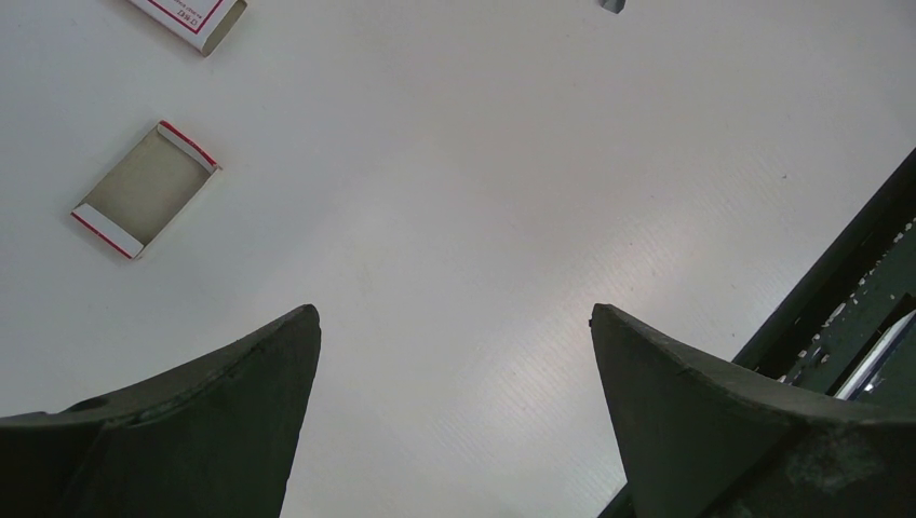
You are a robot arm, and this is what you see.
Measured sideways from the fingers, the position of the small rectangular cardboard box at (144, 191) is 6.8 inches to the left.
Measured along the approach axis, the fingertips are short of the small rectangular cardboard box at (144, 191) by 4.4 inches.
